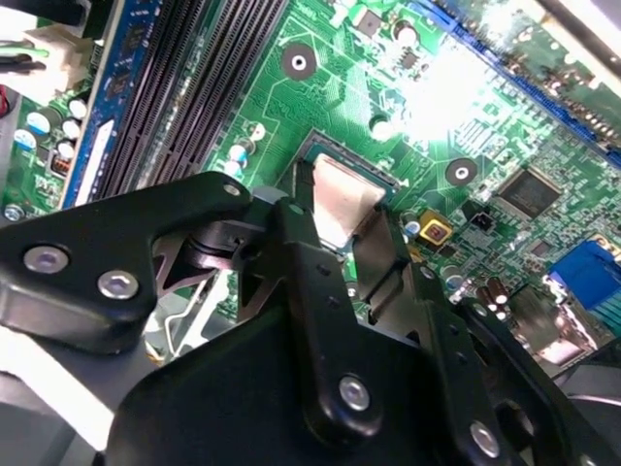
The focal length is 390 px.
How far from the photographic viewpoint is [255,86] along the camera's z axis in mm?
136

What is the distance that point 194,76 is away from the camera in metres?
0.131

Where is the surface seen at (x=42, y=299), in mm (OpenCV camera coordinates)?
(-41, 11, 58)

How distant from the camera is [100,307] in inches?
2.41

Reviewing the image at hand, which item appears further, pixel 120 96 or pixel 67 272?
pixel 120 96

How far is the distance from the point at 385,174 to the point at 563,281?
0.096 metres

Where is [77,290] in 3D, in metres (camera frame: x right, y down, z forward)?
(-0.038, 0.010, 0.062)

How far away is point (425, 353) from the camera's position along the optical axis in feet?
0.292

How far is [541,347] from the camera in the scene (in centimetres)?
15.8

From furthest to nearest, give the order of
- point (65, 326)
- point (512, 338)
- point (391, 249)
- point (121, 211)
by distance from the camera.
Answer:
point (391, 249)
point (512, 338)
point (121, 211)
point (65, 326)

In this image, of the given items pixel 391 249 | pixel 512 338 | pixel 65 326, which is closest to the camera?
pixel 65 326

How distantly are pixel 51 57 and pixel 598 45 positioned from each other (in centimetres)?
13.3

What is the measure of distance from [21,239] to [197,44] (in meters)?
0.090

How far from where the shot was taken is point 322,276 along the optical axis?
88mm

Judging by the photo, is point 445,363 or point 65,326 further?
point 445,363

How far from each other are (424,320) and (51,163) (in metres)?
0.147

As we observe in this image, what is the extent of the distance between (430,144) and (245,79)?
0.072m

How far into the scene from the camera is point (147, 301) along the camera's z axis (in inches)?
2.61

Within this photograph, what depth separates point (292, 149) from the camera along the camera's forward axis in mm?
148

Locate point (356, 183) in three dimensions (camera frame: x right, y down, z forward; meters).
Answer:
(0.018, -0.018, 0.150)

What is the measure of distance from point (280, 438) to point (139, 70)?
12.2 centimetres

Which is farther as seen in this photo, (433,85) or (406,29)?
(433,85)

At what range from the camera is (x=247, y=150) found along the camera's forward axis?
0.149 m
